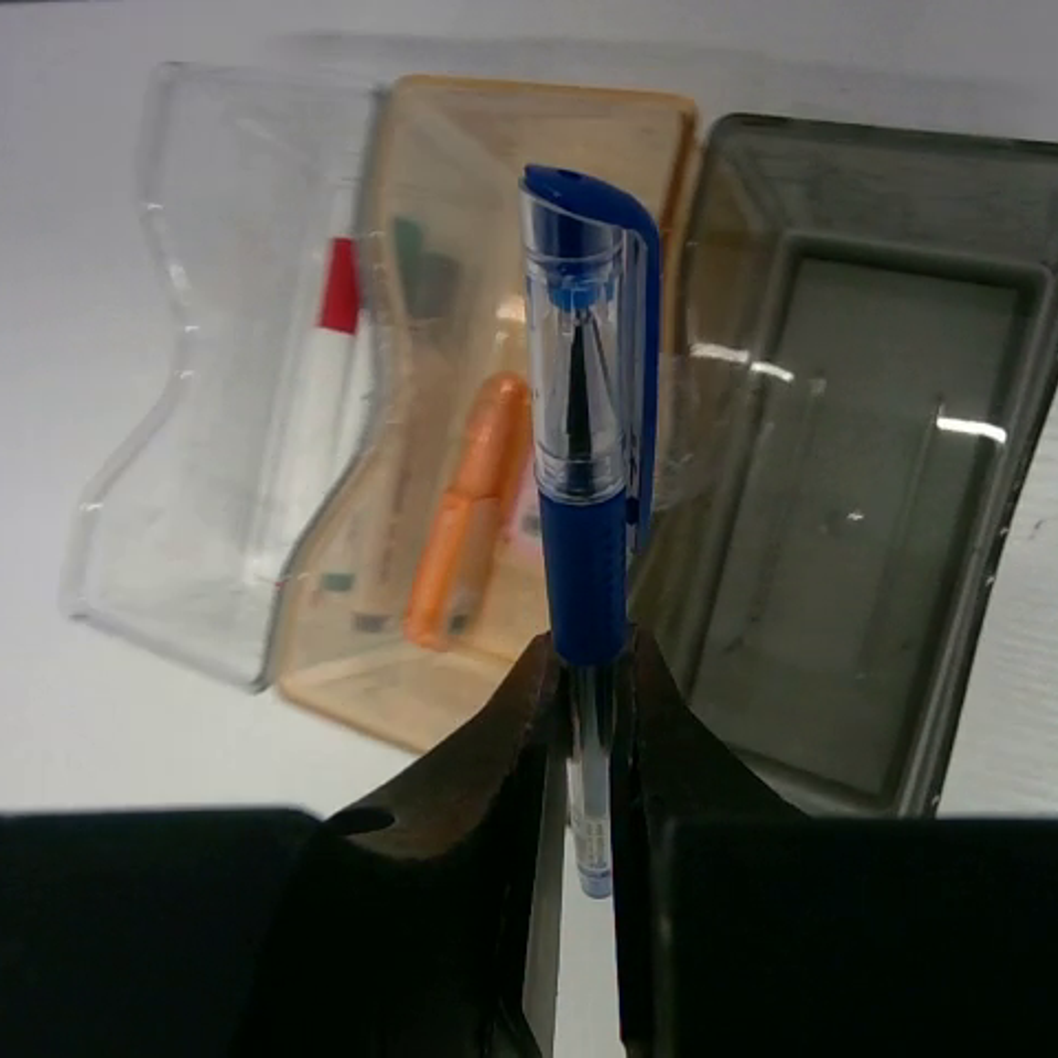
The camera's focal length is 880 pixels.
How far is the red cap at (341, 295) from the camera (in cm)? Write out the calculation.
Actual span: about 2.9 cm
Endpoints: (336, 330), (350, 241)
Span in pixels = sqrt((350 - 336)^2 + (330 - 241)^2) = 90 px
Depth = focal length * actual span / span in pixels = 880 * 2.9 / 90 = 28.4 cm
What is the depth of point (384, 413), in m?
0.237
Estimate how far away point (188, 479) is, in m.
0.322
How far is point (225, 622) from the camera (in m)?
0.316
